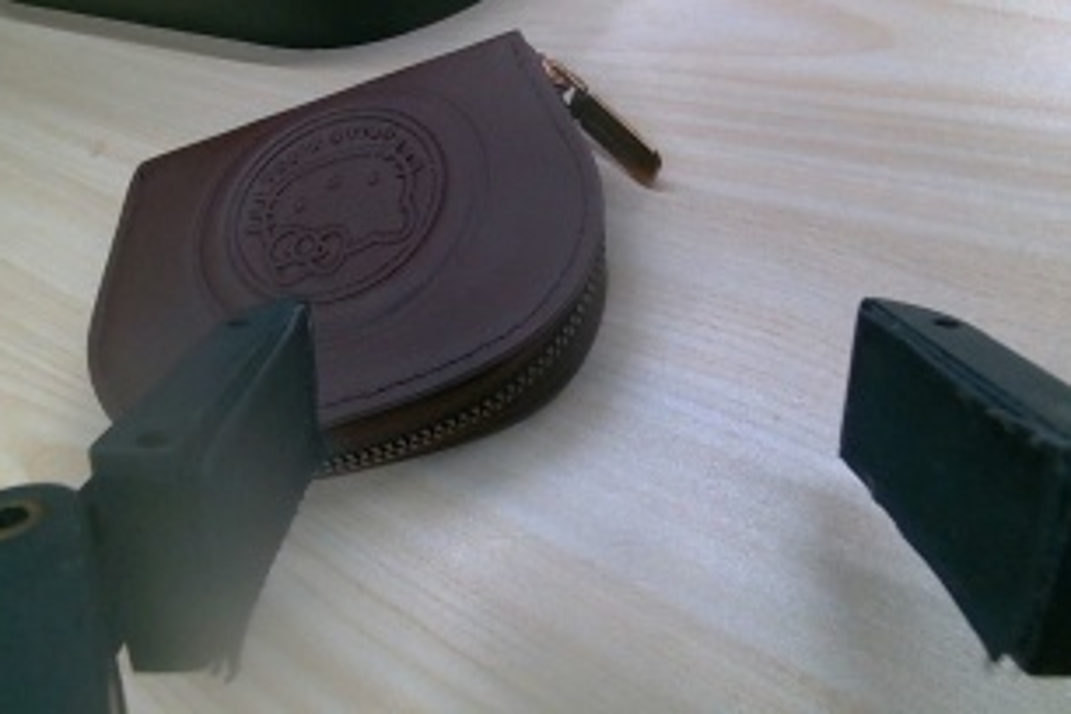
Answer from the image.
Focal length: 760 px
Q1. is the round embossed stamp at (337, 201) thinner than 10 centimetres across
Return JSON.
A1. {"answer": true}

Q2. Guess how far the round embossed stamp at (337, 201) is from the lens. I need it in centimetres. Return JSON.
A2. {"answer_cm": 15.7}

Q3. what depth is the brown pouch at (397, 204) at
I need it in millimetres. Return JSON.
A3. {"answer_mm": 152}

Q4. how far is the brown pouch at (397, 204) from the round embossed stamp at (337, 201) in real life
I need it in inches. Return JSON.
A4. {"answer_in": 0.5}

